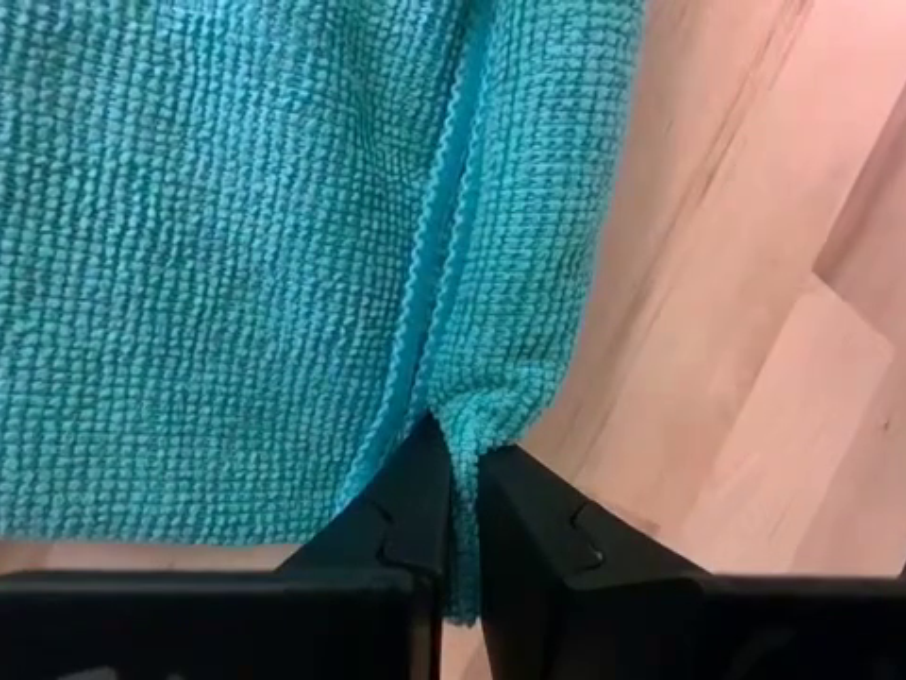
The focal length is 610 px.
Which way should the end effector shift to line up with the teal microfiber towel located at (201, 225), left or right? Left, no doubt.
